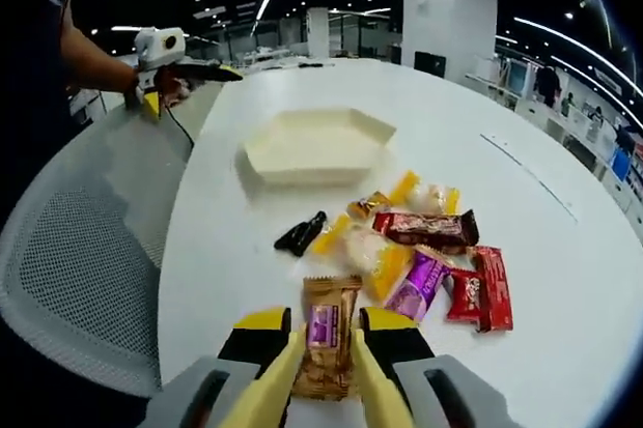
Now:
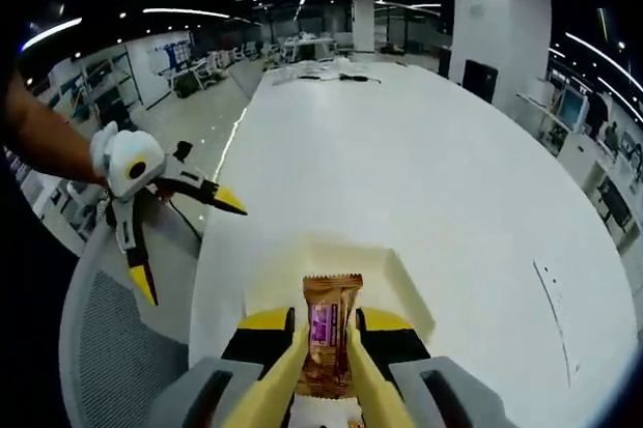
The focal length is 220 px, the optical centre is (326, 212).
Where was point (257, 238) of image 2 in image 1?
[246, 128]
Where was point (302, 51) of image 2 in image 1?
hidden
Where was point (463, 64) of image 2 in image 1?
[412, 56]
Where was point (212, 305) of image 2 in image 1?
[206, 164]
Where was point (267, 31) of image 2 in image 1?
[224, 49]
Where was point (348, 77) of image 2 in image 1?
[308, 64]
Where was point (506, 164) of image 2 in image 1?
[444, 96]
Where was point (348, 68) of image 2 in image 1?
[307, 60]
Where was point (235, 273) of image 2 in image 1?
[228, 145]
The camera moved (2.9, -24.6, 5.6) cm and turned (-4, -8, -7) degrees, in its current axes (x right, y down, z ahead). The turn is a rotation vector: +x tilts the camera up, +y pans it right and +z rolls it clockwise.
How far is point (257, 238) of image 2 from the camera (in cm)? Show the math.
Same point in image 1: (246, 128)
Lens distortion: too large to triangulate
Depth: about 33.3 cm
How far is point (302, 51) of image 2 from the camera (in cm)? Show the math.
Same point in image 1: hidden, so can't triangulate
Depth: about 408.7 cm
